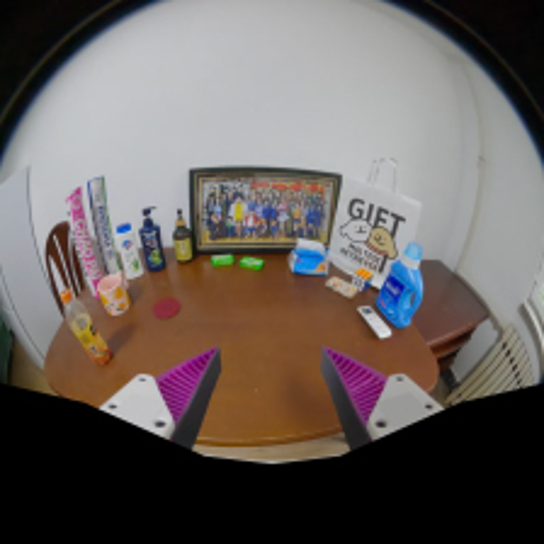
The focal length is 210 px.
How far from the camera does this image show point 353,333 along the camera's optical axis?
1.754 feet

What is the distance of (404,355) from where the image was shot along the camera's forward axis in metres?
0.463

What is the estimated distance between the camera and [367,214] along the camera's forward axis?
669mm

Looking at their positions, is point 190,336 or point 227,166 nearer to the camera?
point 190,336

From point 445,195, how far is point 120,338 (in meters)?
1.832

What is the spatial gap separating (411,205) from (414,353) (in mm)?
446

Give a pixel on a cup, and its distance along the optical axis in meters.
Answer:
(112, 295), 0.475 meters

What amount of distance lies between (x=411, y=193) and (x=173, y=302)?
128.0 cm

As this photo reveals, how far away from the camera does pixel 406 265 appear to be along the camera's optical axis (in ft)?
1.689

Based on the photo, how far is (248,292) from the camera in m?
0.664

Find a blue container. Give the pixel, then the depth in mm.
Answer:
[404,282], 527 mm

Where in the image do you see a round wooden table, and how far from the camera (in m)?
(256,329), 0.536 m

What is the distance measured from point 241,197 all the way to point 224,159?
0.606ft

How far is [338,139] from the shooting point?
2.558 feet

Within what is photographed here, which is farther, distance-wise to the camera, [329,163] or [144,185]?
[329,163]

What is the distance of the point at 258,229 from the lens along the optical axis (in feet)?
2.804

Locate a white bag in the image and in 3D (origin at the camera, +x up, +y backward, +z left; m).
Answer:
(377, 231), at (0.134, -0.660, -0.359)

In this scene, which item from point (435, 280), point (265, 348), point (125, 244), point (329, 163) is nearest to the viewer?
point (265, 348)

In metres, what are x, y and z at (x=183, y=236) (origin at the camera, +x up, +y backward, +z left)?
(0.124, -0.721, 0.329)

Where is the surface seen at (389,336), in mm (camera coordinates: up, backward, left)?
(-190, -528, -337)

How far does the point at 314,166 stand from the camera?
2.737 feet
